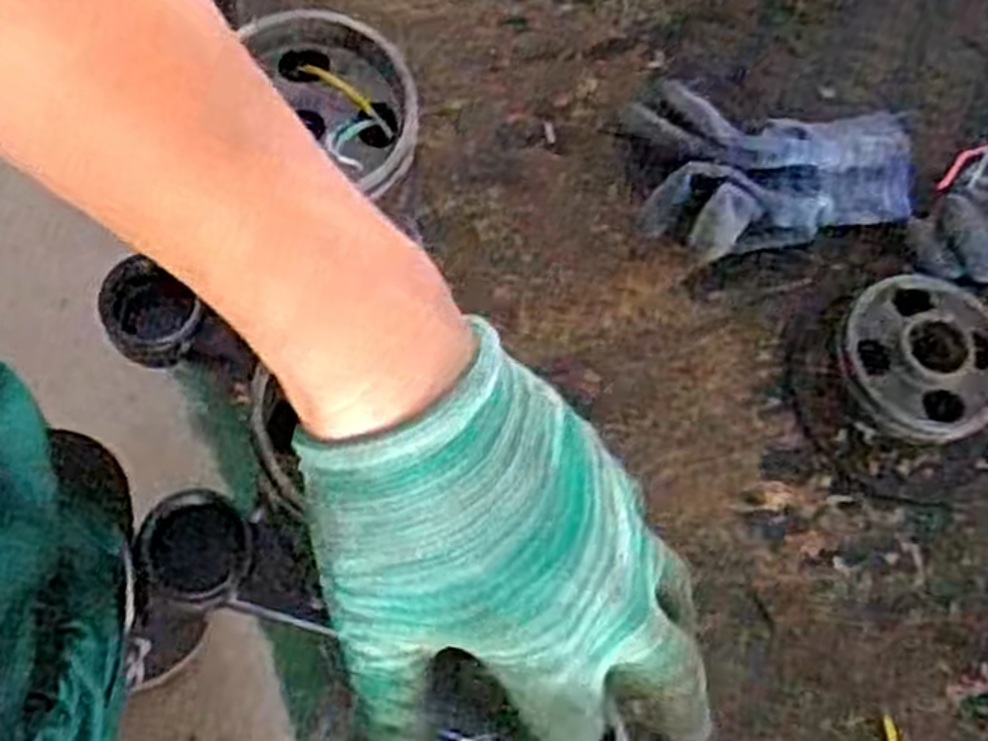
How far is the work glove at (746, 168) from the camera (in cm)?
67.6
